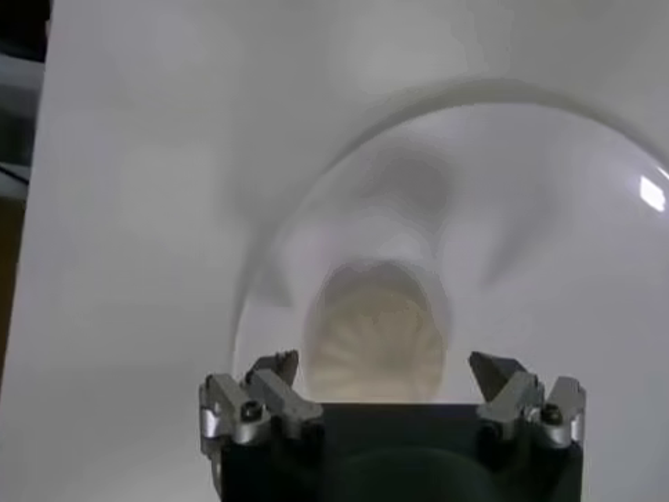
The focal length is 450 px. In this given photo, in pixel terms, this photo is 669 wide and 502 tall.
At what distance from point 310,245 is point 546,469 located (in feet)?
0.559

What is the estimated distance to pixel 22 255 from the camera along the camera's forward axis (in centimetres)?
27.2

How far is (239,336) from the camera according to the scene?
0.265 meters

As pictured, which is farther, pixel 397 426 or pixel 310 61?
pixel 310 61

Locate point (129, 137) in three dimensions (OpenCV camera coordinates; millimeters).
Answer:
(-120, -66, 274)

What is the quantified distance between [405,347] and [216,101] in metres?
0.188

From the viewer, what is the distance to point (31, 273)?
0.893ft

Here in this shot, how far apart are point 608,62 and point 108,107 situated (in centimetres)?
31.5

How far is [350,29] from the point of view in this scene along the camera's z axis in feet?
0.911

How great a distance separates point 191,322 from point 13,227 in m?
0.720

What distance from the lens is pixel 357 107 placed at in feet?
0.912

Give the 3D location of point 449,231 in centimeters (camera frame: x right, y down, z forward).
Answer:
(7.2, -1.2, 27.6)

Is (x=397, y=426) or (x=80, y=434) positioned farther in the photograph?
(x=80, y=434)

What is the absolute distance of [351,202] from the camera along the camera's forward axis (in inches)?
10.49

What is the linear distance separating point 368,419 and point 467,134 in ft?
0.604

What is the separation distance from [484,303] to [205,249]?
175 millimetres

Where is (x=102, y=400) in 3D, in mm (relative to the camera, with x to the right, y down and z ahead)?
(-136, 88, 274)

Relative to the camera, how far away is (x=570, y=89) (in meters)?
0.283

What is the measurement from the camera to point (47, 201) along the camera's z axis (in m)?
0.272

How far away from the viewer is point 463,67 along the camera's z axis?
0.920 ft
